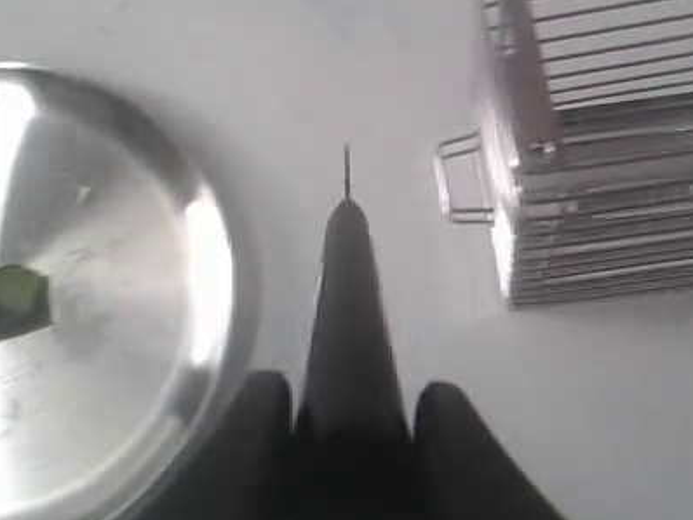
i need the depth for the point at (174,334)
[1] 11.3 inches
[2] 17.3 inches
[2] 17.3 inches

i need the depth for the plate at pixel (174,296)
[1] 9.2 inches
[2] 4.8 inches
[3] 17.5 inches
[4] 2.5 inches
[3] 17.5 inches

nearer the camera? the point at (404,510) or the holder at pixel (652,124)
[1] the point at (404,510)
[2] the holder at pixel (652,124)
[1] the point at (404,510)

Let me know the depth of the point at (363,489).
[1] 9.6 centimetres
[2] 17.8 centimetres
[1] 9.6 centimetres

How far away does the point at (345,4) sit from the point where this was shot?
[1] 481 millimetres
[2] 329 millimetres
[1] 481 millimetres

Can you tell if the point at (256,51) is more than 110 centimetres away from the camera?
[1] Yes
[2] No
[2] No

